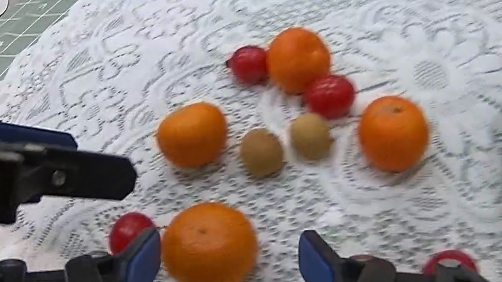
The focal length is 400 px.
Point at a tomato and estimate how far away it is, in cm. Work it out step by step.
Position in the image: (329, 95)
Opposite edges: (310, 85), (351, 105)
Size in pixels = √((351 - 310)² + (105 - 85)²) = 46 px
Real size ≈ 3.0 cm
Distance from the camera = focal length · real size / size in pixels = 400 · 3.0 / 46 = 26.1 cm
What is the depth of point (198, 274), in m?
0.181
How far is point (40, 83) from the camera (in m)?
0.389
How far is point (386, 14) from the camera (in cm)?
34.8
